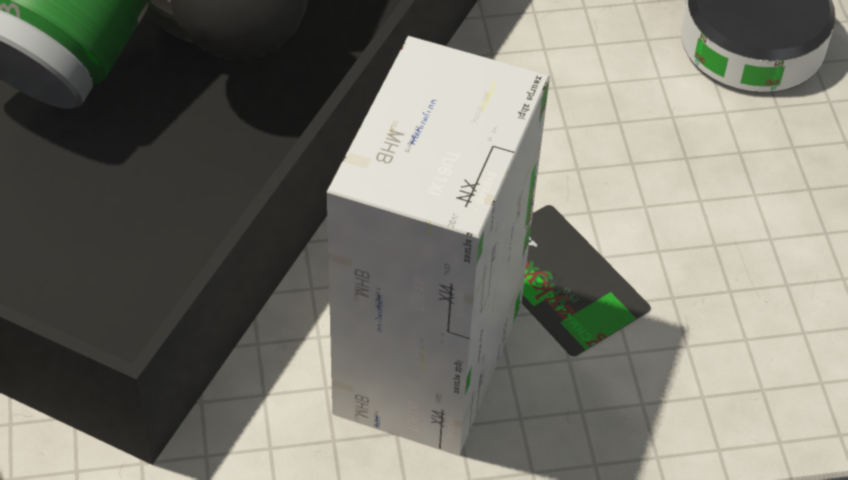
Which one is farther, camera-wise: the box at [432, 240] or the card at [574, 286]?
Options: the box | the card
the card
what is distance of the spot at [252, 167] to the camera
Options: 1.670 m | 0.937 m | 0.526 m | 2.977 m
0.937 m
I'd like the distance from the camera to the spot at [647, 323].
Options: 1.501 m | 0.884 m
0.884 m
depth of the spot at [679, 266]
Options: 1.312 m | 0.908 m
0.908 m
Could you estimate how far the spot at [203, 52] is from the camera?
Options: 0.172 m | 0.990 m | 0.309 m | 0.553 m
0.990 m
Could you estimate how far the spot at [831, 193] is from the camera?
Options: 0.582 m | 0.942 m
0.942 m
